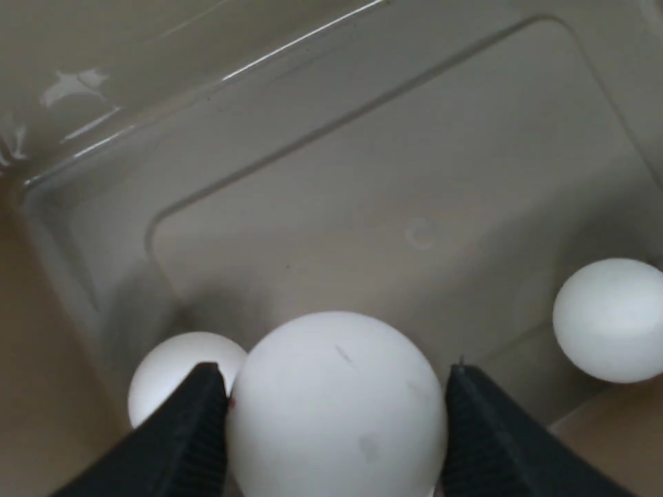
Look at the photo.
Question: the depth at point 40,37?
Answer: That's 6.3 in.

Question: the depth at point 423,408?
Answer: That's 3.9 in.

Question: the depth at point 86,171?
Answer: That's 8.4 in.

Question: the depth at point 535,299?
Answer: That's 8.8 in.

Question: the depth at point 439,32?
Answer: That's 9.1 in.

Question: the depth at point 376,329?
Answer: That's 4.2 in.

